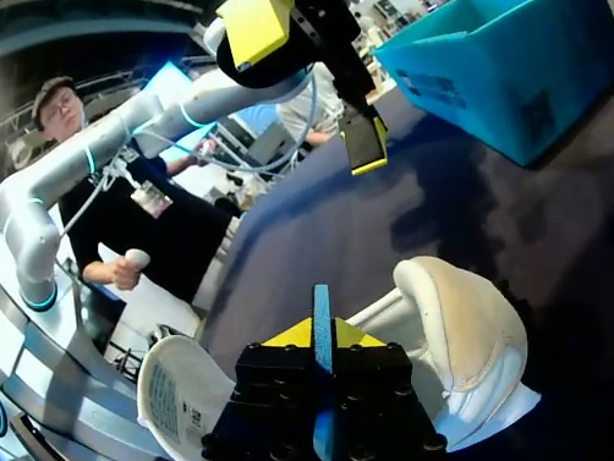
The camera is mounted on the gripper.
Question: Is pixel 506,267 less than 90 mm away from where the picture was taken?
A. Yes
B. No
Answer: B.

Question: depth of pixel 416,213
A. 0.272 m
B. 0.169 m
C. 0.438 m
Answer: A.

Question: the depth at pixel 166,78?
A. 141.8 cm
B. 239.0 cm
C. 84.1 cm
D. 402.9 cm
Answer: A.

